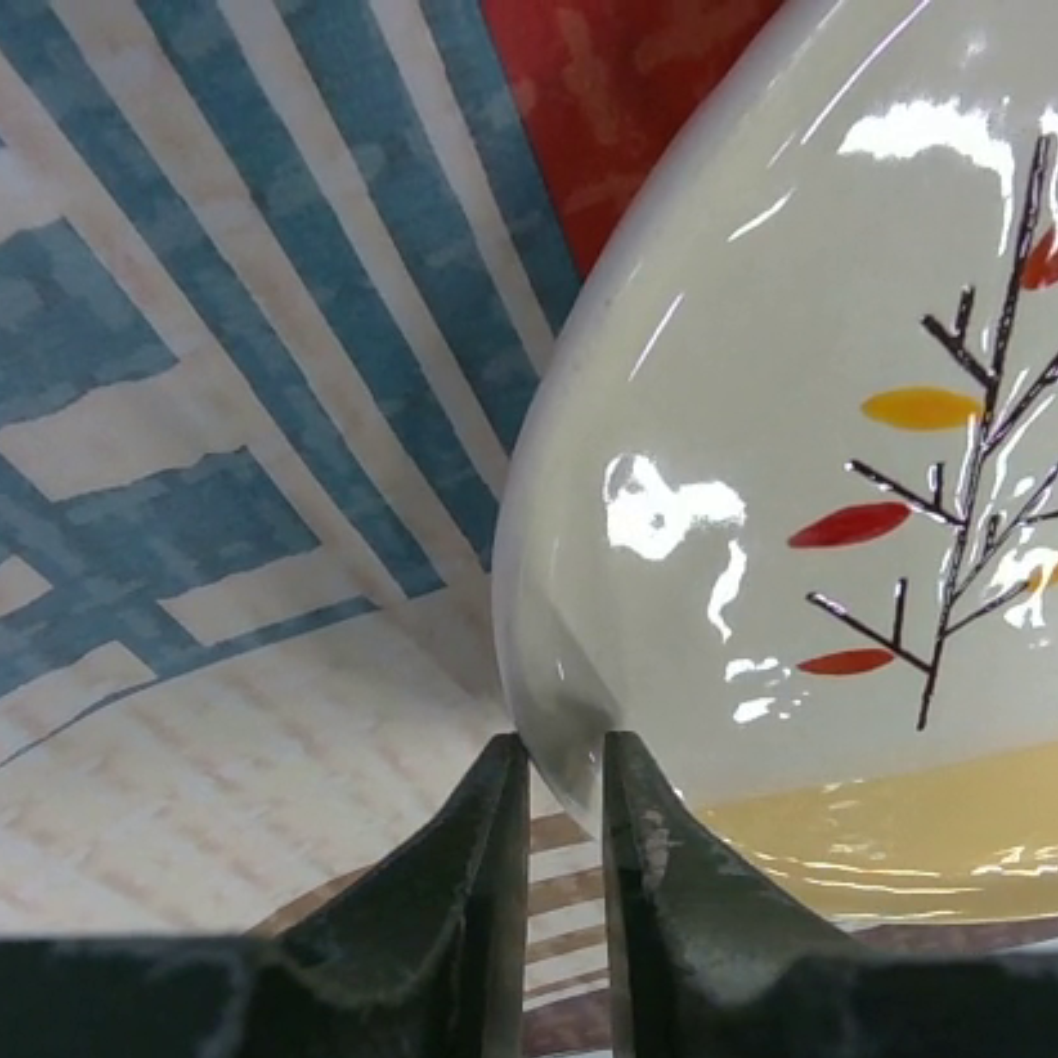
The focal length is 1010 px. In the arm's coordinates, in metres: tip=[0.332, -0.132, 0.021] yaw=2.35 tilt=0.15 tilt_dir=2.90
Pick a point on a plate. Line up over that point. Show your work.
Plate: at (943, 490)
Spot straight below the gripper: (563, 745)
Gap right in the image ≈ 0.048 m
Gap up in the image ≈ 0.041 m
Image right, in the arm's axes = (cos(yaw), sin(yaw)) = (cos(2.35), sin(2.35)) = (-0.703, 0.711)
Image up, in the arm's axes = (-sin(yaw), cos(yaw)) = (-0.711, -0.703)
Move = gap right × image right + gap up × image up = 0.048 × (-0.703, 0.711) + 0.041 × (-0.711, -0.703) = (-0.063, 0.005) m
Goal = tip + move = (0.332, -0.132) + (-0.063, 0.005) = (0.269, -0.127) m
Distance to move = √((-0.063)² + 0.005²) = 0.063 m
Lined up before moving (within 0.02 m)? 0.063 ≥ 0.02, so no
